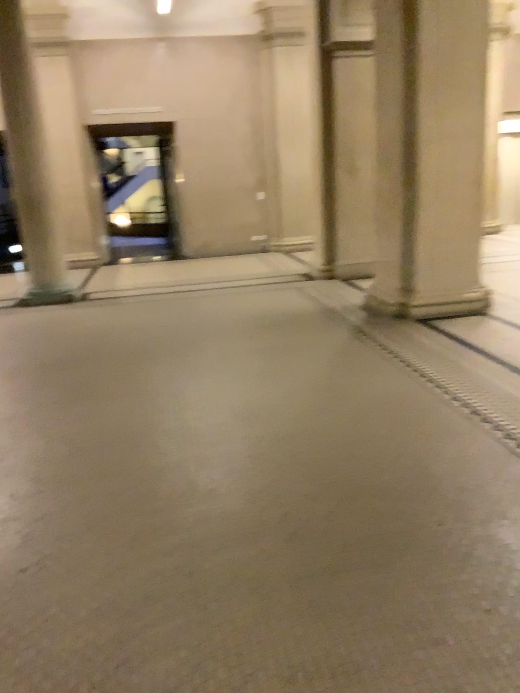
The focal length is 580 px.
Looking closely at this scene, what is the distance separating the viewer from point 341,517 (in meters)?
2.63

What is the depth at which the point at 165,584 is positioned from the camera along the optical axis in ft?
7.38

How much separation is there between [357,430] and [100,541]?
166 cm

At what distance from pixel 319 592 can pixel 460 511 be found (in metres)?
0.84

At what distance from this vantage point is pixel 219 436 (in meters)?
3.56

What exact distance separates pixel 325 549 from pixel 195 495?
30.2 inches

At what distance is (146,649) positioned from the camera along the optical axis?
195 cm

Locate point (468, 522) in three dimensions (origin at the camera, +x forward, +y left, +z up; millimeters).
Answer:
(2539, -919, -805)

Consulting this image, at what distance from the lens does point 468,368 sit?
14.6 ft

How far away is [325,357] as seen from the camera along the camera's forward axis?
492 cm

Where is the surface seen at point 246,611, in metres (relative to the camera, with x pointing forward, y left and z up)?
(2.09, 0.04, -0.99)

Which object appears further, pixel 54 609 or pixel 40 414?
pixel 40 414

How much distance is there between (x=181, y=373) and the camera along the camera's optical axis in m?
4.72

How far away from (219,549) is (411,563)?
79cm

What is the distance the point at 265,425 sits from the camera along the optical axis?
3682mm

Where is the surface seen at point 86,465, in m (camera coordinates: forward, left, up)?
(3.25, 0.96, -0.71)

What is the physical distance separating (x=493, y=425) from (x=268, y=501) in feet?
5.07

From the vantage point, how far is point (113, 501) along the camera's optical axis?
2.86 m

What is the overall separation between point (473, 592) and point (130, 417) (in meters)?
2.47
